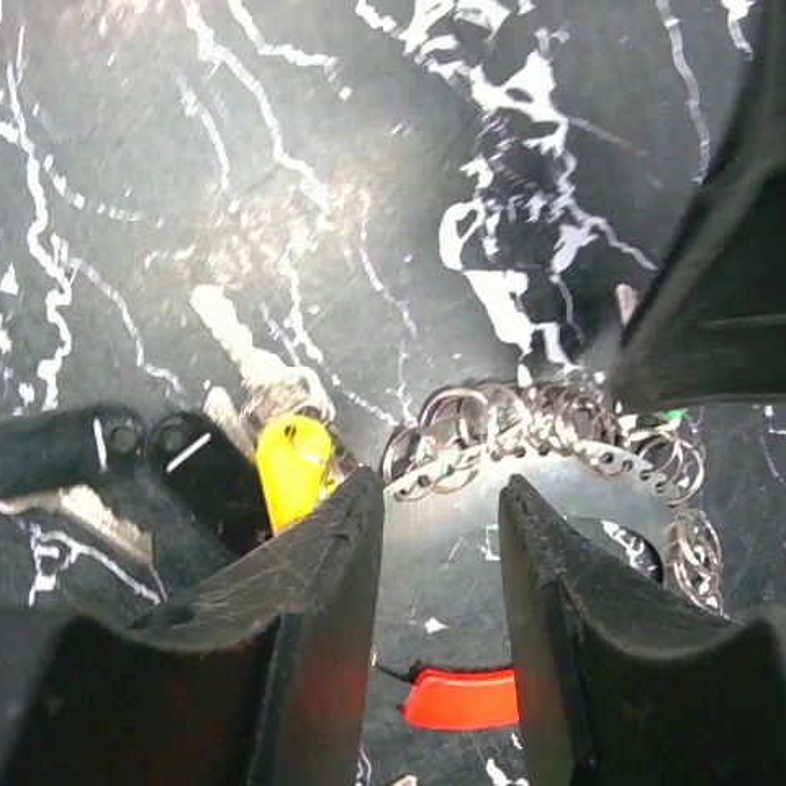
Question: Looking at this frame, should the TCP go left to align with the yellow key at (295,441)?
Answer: yes

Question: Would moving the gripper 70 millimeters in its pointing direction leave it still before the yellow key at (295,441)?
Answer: no

